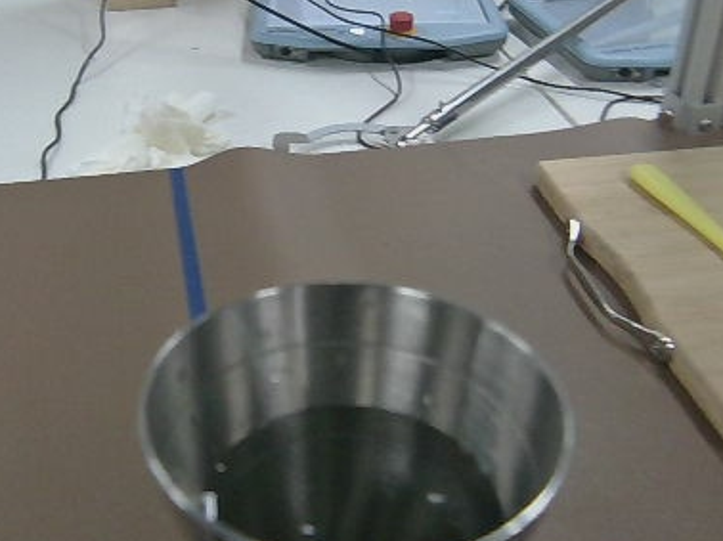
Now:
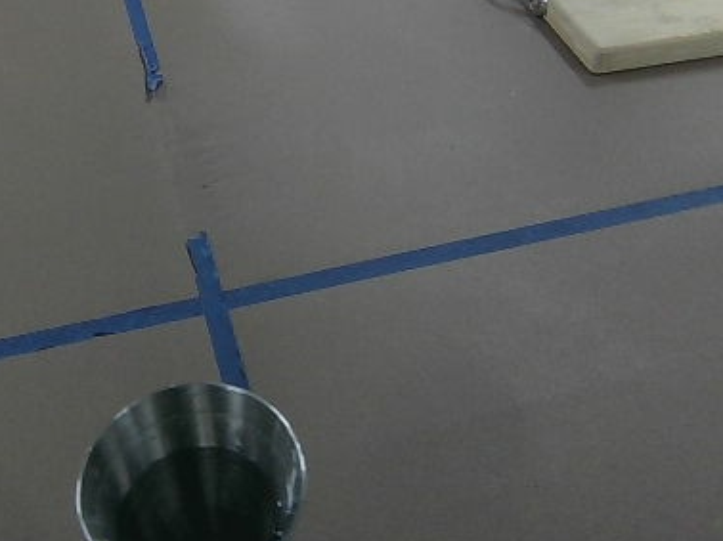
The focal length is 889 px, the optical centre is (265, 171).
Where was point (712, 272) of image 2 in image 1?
out of view
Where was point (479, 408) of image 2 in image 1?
out of view
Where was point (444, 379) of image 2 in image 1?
out of view
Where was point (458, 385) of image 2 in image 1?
out of view
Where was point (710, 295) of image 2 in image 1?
out of view
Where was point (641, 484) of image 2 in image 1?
out of view
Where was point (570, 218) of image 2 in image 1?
out of view
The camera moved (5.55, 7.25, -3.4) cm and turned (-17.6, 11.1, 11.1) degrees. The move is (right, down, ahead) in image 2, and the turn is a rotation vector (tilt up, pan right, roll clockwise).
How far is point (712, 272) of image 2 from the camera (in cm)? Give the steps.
In image 1: out of view, so can't triangulate
Estimated depth ≈ 37.5 cm
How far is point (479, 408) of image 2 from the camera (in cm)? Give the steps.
In image 1: out of view, so can't triangulate
Estimated depth ≈ 33.0 cm
